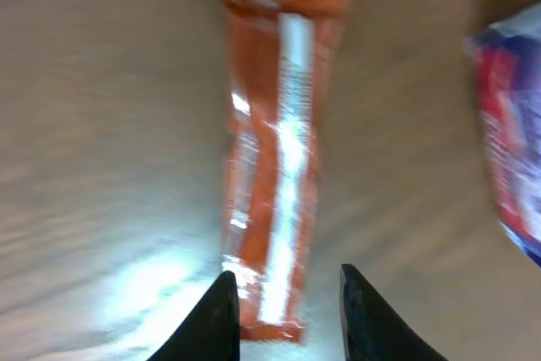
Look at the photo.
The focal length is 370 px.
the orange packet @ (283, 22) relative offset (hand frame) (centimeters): right: 0.2, up: 6.1 and forward: 9.4
